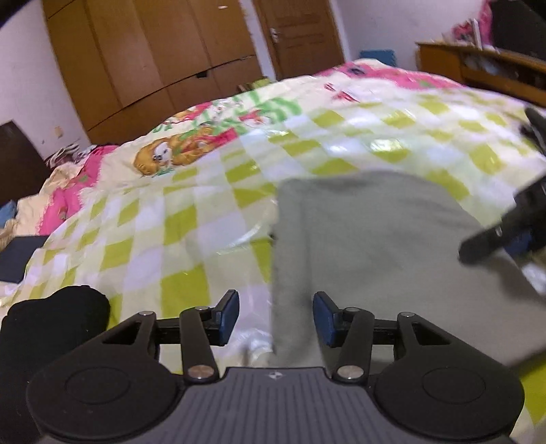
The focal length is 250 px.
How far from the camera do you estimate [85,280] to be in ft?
0.924

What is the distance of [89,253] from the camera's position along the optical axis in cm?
33.4

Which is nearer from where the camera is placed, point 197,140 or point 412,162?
point 412,162

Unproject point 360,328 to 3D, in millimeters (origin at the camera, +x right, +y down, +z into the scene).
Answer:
(30, 32, 81)

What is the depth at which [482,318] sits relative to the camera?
12.2 cm

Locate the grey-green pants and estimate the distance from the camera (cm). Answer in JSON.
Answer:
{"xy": [368, 246], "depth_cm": 17.9}

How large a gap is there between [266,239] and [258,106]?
72.0 cm

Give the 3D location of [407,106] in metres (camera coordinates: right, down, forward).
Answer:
(0.293, -0.287, 0.451)

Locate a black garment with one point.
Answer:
[51,328]

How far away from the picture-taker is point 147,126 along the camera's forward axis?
1.859 metres

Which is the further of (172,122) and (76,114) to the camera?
(76,114)

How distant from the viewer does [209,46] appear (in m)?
1.620

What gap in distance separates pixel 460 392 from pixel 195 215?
322 mm

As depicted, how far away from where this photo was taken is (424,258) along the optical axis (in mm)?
165

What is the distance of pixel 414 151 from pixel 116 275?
452 millimetres

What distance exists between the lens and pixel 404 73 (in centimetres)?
82.3

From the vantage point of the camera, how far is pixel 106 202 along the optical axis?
46.4cm

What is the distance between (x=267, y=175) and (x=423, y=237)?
0.834 ft

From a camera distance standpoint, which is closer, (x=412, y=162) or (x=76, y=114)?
(x=412, y=162)
